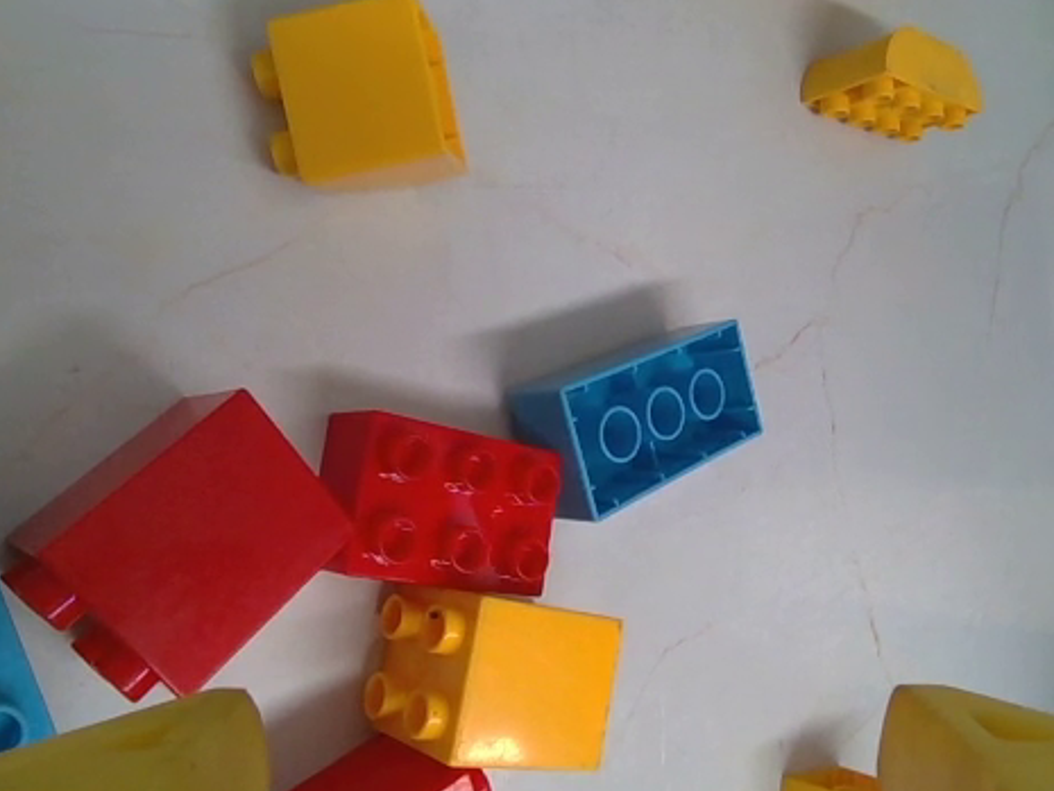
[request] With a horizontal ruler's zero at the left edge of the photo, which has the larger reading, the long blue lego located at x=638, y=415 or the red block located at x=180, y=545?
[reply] the long blue lego
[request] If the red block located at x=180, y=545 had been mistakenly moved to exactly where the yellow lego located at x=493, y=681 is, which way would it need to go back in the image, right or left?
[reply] left
